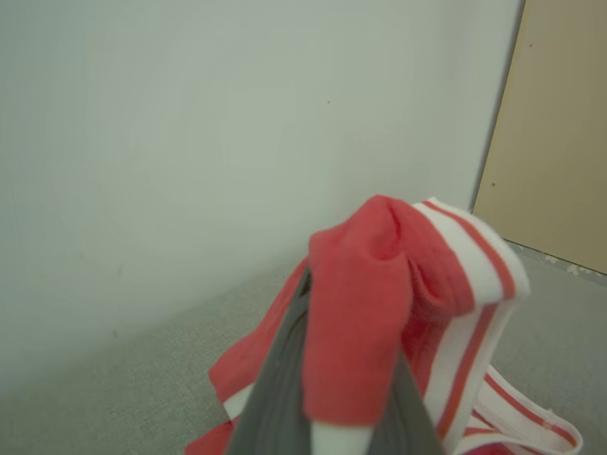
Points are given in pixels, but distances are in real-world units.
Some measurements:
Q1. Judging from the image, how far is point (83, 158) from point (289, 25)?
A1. roughly 13.0 inches

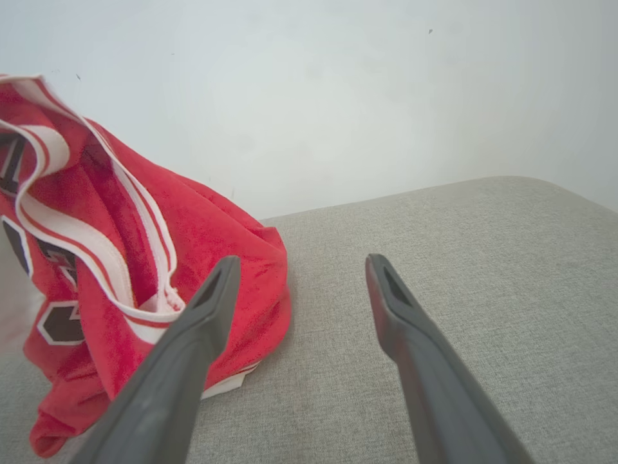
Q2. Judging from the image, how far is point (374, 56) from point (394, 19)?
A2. roughly 2.3 inches

